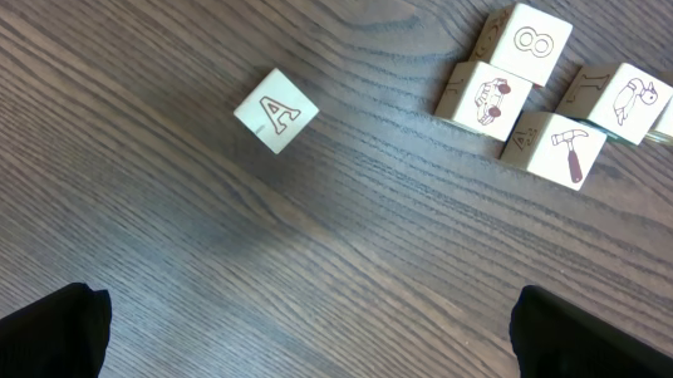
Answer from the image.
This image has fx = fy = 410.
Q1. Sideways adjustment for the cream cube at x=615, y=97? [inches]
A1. 6.1 in right.

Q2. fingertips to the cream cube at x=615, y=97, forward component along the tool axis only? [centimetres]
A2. About 11.8 cm.

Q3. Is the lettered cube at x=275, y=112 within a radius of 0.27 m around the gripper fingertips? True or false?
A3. True.

